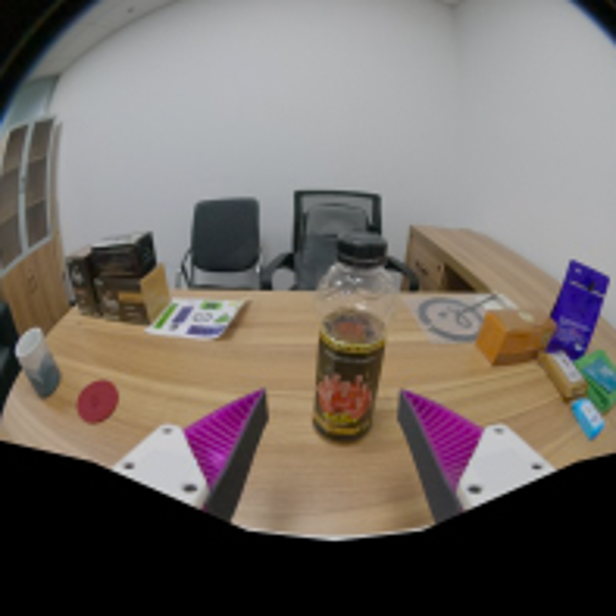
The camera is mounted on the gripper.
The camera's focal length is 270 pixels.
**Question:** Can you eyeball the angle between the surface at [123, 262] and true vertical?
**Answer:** about 2°

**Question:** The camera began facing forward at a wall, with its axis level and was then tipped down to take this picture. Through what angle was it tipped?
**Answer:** about 31°

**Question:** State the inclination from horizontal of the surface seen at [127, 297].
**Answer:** about 87°

